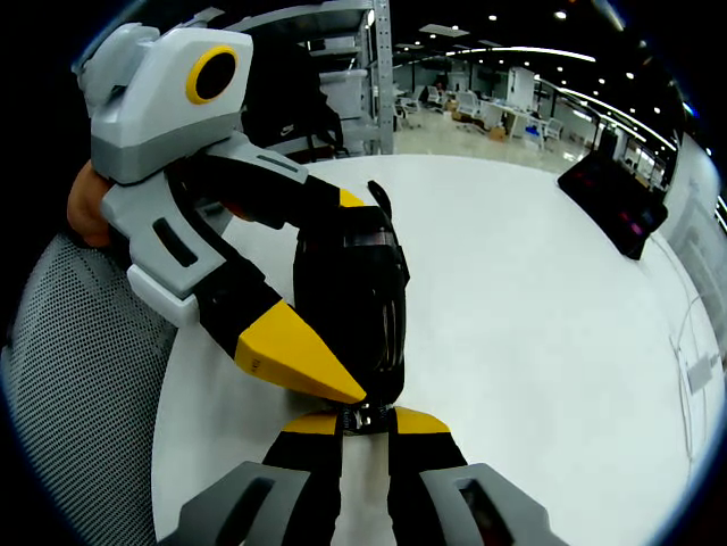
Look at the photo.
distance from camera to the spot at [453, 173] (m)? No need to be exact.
0.32 m
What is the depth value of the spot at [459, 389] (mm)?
128 mm
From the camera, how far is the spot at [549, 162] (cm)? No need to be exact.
223 cm
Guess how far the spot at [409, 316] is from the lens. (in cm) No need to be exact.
16 cm
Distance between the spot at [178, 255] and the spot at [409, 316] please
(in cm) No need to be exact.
14 cm
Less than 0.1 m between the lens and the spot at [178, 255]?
Yes
